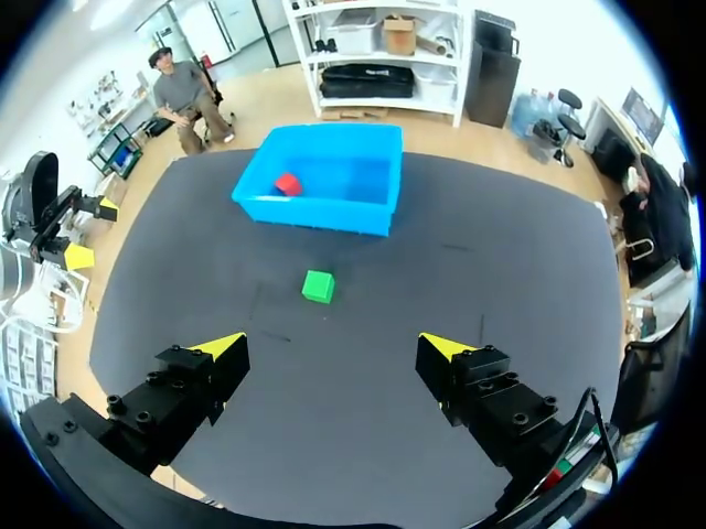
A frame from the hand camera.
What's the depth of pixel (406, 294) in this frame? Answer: 0.280m
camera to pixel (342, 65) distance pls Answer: 1.398m
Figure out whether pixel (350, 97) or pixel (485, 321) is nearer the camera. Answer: pixel (485, 321)
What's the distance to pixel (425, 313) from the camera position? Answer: 0.266m
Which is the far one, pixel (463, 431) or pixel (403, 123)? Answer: pixel (403, 123)
